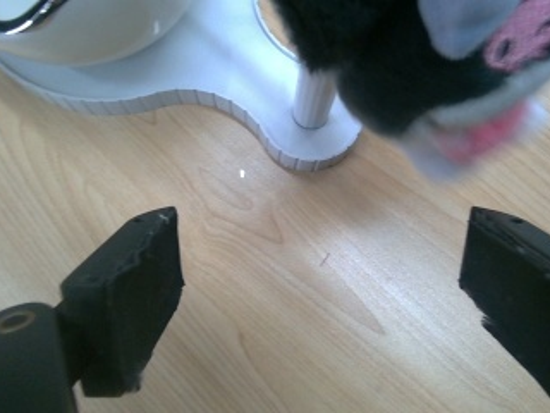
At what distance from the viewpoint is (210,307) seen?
0.645 feet

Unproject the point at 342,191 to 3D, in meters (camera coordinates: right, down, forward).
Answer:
(0.039, -0.008, 0.211)

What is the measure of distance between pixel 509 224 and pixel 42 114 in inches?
9.34

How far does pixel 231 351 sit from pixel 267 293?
3.4cm

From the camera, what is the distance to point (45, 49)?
0.161 metres

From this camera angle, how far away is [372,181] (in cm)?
21.3

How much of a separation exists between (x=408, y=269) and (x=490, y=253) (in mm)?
125

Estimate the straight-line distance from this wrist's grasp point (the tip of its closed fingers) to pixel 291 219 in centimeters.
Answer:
9.5

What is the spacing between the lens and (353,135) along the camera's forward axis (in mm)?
206

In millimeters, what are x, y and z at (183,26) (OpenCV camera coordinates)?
(-54, -105, 219)

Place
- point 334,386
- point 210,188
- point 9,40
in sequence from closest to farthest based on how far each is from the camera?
point 9,40, point 334,386, point 210,188

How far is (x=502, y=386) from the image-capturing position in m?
0.191

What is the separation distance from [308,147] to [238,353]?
0.375ft

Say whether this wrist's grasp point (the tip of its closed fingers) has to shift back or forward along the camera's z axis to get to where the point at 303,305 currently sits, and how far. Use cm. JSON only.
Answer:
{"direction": "forward", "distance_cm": 8.6}

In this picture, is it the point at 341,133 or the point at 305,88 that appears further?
the point at 341,133

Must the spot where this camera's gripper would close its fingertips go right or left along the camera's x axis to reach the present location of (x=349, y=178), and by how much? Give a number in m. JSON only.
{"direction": "right", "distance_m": 0.030}

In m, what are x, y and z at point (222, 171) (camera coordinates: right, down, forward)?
(-0.029, -0.020, 0.212)

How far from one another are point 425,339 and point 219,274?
0.377ft

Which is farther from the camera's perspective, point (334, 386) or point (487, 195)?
point (487, 195)

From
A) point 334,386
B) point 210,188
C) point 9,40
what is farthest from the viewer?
point 210,188

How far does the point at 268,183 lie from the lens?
0.211 meters

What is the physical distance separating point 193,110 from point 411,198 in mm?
136

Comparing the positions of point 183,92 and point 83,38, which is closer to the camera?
point 83,38

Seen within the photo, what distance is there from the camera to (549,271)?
67 mm

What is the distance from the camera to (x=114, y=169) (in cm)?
21.1

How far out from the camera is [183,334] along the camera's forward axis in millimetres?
193

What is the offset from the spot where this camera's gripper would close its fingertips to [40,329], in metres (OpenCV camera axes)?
(-0.051, 0.013, -0.051)
